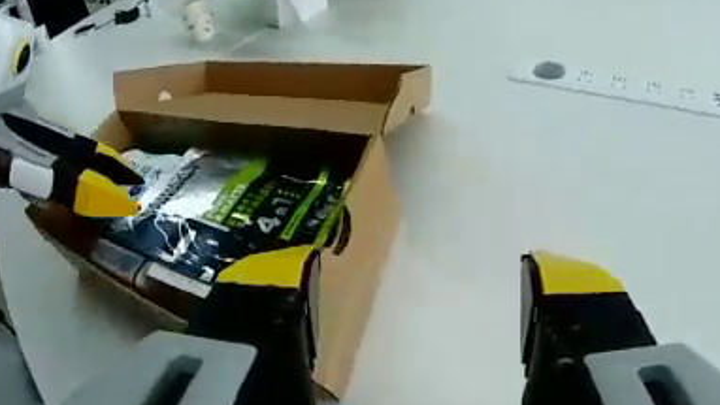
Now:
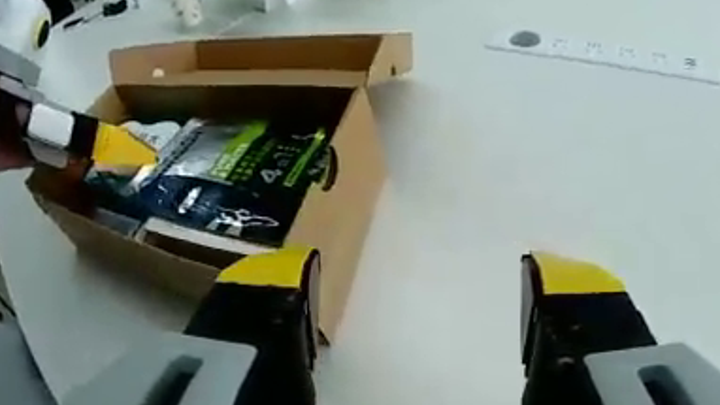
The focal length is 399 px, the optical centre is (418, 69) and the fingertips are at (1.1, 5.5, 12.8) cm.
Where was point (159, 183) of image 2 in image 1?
[154, 221]
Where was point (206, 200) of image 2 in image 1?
[200, 248]
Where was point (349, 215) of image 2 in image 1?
[361, 274]
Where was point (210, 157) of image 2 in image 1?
[206, 196]
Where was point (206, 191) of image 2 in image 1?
[201, 236]
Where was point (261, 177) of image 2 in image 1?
[258, 226]
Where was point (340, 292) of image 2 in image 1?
[347, 345]
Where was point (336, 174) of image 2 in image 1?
[348, 235]
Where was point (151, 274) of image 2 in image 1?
[148, 314]
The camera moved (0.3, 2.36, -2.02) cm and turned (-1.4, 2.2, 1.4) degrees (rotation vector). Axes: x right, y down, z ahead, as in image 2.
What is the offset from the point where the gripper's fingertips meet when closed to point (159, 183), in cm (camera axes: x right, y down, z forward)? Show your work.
In image 1: (154, 221)
Lens distortion: too large to triangulate
Depth by eye ≈ 23.5 cm
Right of the camera ≈ -18.7 cm
Down from the camera ≈ 8.2 cm
Offset = (right, down, depth) - fingertips = (-18.7, 8.2, 23.5) - (1.1, 5.5, 12.8) = (-19.8, 2.7, 10.7) cm
Between the fingers? no
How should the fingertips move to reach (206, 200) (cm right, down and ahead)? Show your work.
In image 1: (200, 248)
Lens distortion: too large to triangulate
Depth by eye ≈ 22.2 cm
Right of the camera ≈ -13.8 cm
Down from the camera ≈ 8.5 cm
Offset = (right, down, depth) - fingertips = (-13.8, 8.5, 22.2) - (1.1, 5.5, 12.8) = (-14.9, 3.0, 9.4) cm
Between the fingers? no
